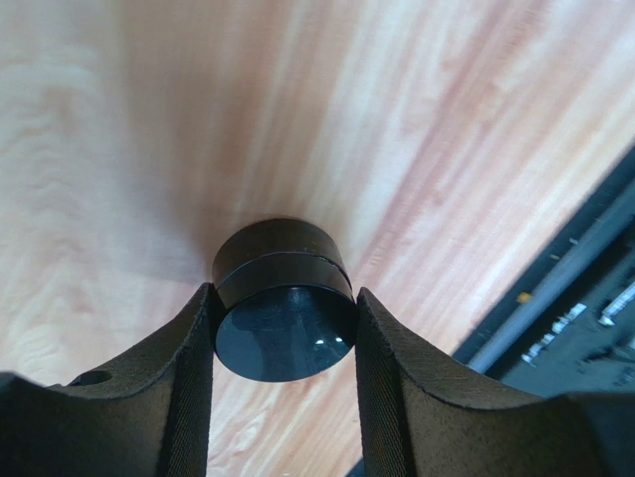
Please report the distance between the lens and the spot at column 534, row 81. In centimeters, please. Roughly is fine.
The camera is separated from the spot at column 534, row 81 by 13 centimeters.
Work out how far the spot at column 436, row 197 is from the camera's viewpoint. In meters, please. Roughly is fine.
From the viewpoint of this photo, the spot at column 436, row 197 is 0.15 meters away.
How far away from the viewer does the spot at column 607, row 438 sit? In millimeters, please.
In camera coordinates, the spot at column 607, row 438 has a depth of 34 millimeters.
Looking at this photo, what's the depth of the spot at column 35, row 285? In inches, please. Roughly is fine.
The spot at column 35, row 285 appears at a camera distance of 6 inches.
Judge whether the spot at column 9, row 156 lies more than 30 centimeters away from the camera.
no
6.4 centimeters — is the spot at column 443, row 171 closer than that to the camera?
no
